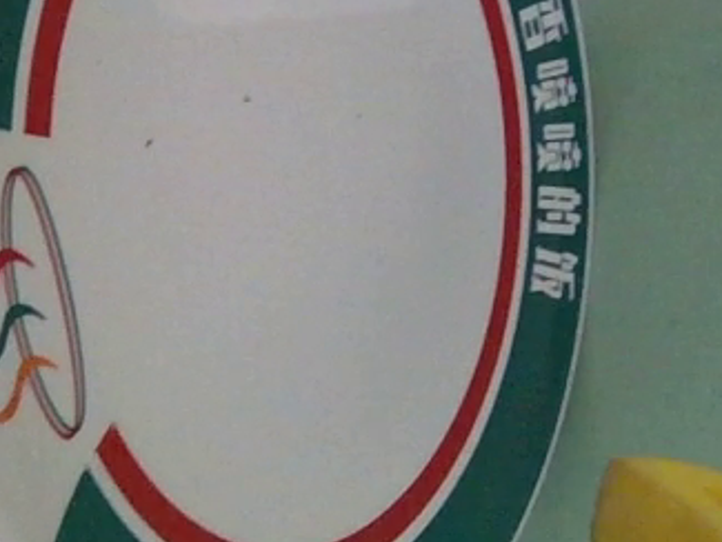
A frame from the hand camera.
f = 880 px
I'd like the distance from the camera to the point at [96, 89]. 0.123 meters.
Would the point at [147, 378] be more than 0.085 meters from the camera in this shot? Yes.
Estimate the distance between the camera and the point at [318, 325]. 0.170 meters.
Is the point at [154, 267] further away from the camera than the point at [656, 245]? No.
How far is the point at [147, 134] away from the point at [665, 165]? 0.141 meters.
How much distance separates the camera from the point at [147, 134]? 0.132 meters.
